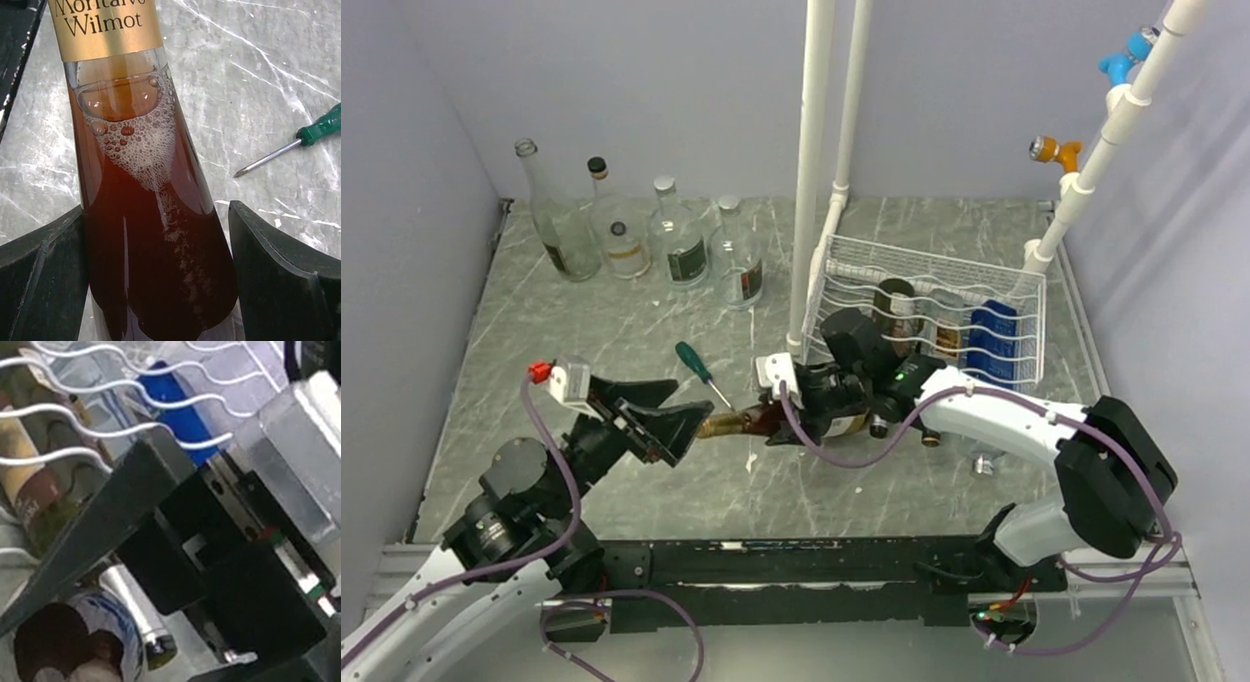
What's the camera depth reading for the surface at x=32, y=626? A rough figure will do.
The surface at x=32, y=626 sits about 29 centimetres away.

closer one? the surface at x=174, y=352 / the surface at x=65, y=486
It looks like the surface at x=65, y=486 is nearer.

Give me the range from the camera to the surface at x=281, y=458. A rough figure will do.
Somewhere near 21 centimetres.

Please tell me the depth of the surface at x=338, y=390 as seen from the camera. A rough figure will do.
I'd say 21 centimetres.

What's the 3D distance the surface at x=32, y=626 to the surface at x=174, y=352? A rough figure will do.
About 46 centimetres apart.

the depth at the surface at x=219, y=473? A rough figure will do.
The camera is 26 centimetres from the surface at x=219, y=473.

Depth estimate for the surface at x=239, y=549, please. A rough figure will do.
It's 26 centimetres away.

